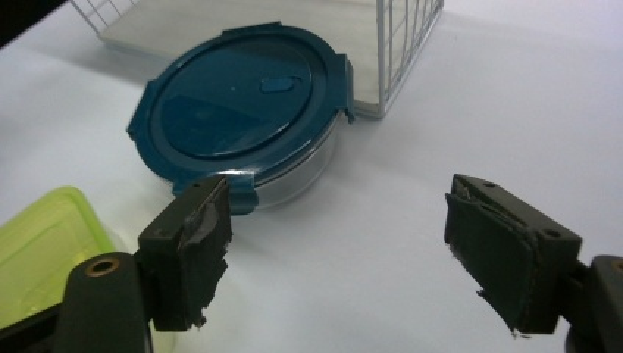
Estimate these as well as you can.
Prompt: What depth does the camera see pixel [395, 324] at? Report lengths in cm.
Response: I'd say 18.7 centimeters.

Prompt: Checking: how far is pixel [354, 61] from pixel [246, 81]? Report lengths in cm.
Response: I get 11.7 centimeters.

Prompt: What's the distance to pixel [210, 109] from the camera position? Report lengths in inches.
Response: That's 8.4 inches.

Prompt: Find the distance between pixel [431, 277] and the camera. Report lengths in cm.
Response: It's about 19.7 centimeters away.

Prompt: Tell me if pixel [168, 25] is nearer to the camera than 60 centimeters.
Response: Yes.

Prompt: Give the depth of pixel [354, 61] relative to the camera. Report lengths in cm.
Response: I'd say 29.2 centimeters.

